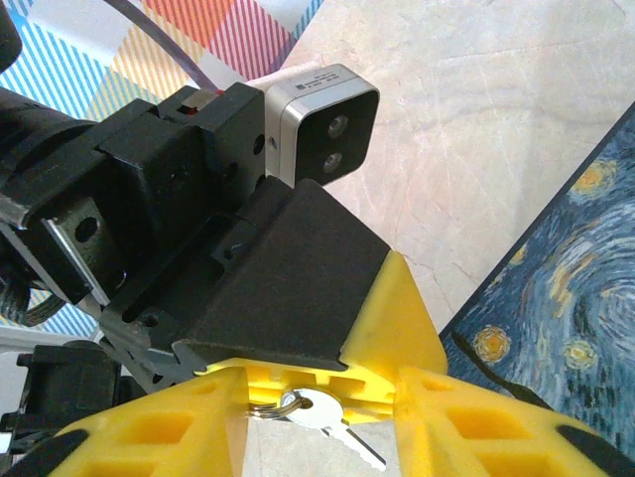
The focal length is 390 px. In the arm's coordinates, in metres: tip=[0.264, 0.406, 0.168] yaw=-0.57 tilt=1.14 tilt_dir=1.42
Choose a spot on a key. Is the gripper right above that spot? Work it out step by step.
Key: at (325, 415)
Spot straight below the gripper: (319, 387)
Error right in the image ≈ -0.010 m
Error up in the image ≈ -0.005 m
Image right, in the arm's axes = (cos(yaw), sin(yaw)) = (cos(-0.57), sin(-0.57)) = (0.842, -0.540)
Image up, in the arm's axes = (-sin(yaw), cos(yaw)) = (0.540, 0.842)
Move = error right * image right + error up * image up = -0.010 * (0.842, -0.540) + (-0.005) * (0.540, 0.842) = (-0.011, 0.001) m
New position = tip + move = (0.264, 0.406) + (-0.011, 0.001) = (0.253, 0.407) m
Distance to move = sqrt((-0.011)^2 + 0.001^2) = 0.011 m
Lined up (within 0.02 m)? 0.011 < 0.02, so yes
